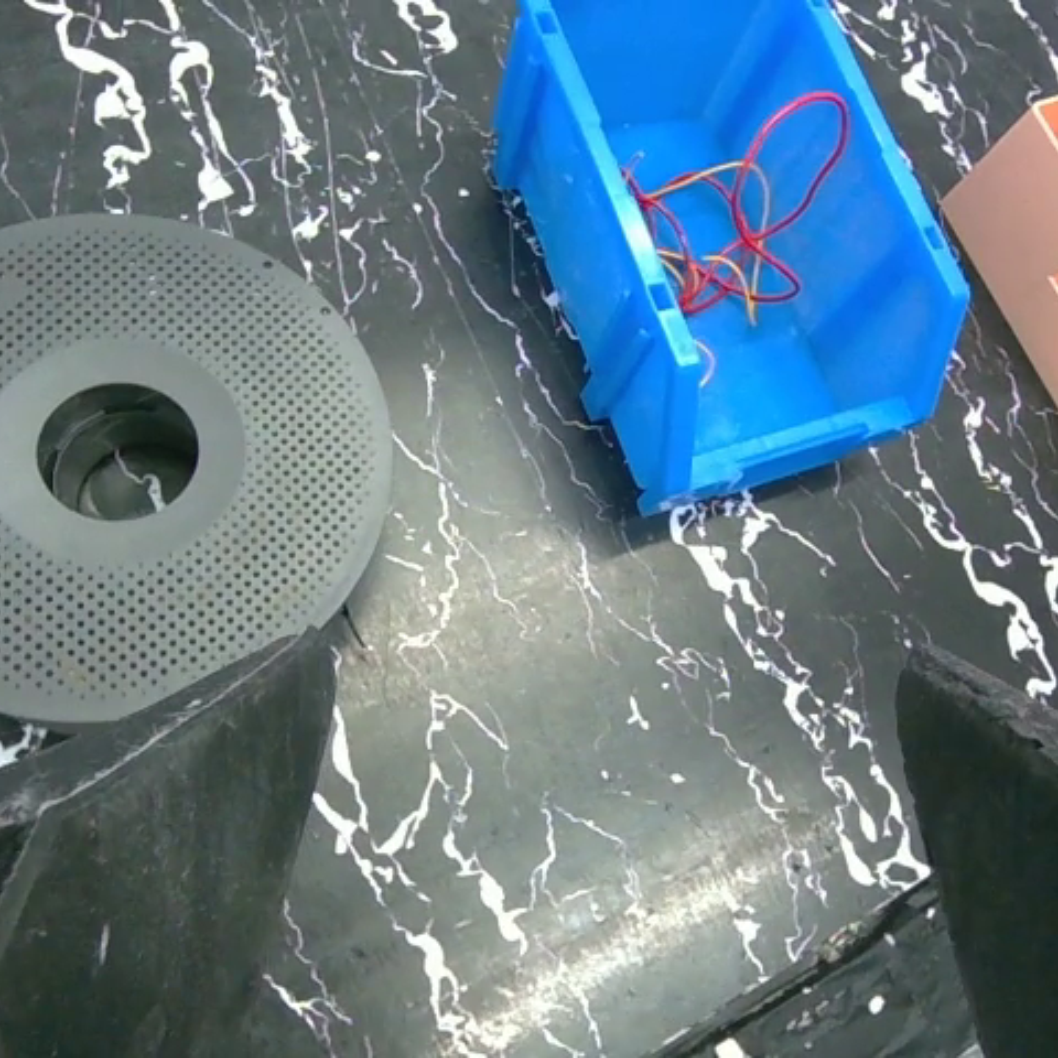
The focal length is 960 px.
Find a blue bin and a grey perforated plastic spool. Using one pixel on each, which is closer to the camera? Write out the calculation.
Blue bin: pixel (649, 82), depth ≈ 50.4 cm
Grey perforated plastic spool: pixel (58, 616), depth ≈ 32.7 cm
Depths: 32.7 < 50.4
Closer to the camera: grey perforated plastic spool
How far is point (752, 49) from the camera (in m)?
0.496
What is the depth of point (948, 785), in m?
0.124
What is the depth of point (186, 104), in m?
0.468
